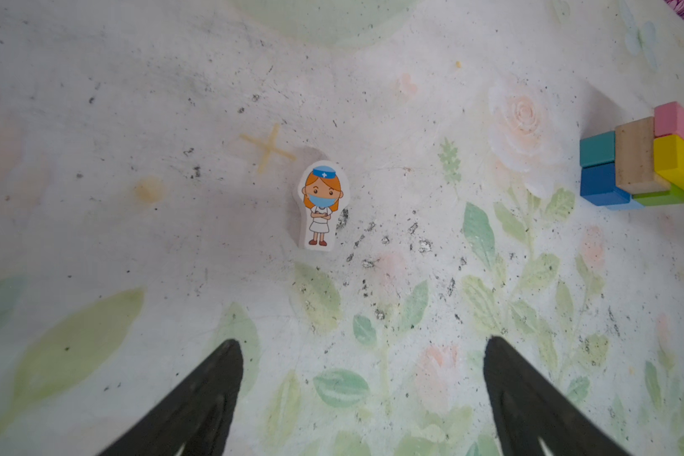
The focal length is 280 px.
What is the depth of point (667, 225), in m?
0.372
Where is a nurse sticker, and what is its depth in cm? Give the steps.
Position in the image: (321, 195)
Edge pixels: (300, 205), (345, 205)
Apparent span = 345 - 300 = 45 px
Actual span ≈ 2.7 cm
Distance from the camera = focal length * actual span / apparent span = 280 * 2.7 / 45 = 16.8 cm
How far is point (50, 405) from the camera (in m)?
0.120
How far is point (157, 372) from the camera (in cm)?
13.6
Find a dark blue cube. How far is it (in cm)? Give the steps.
Position in the image: (600, 191)
Edge pixels: (600, 165), (607, 205)
Apparent span = sqrt((607 - 600)^2 + (205 - 165)^2) = 41 px
Actual span ≈ 4.0 cm
Distance from the camera = focal length * actual span / apparent span = 280 * 4.0 / 41 = 27.3 cm
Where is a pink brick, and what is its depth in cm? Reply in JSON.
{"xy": [675, 122], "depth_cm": 24.5}
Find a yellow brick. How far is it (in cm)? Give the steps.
Position in the image: (681, 165)
Edge pixels: (680, 137), (682, 189)
Apparent span = sqrt((682 - 680)^2 + (189 - 137)^2) = 52 px
Actual span ≈ 4.5 cm
Distance from the camera = focal length * actual span / apparent span = 280 * 4.5 / 52 = 24.2 cm
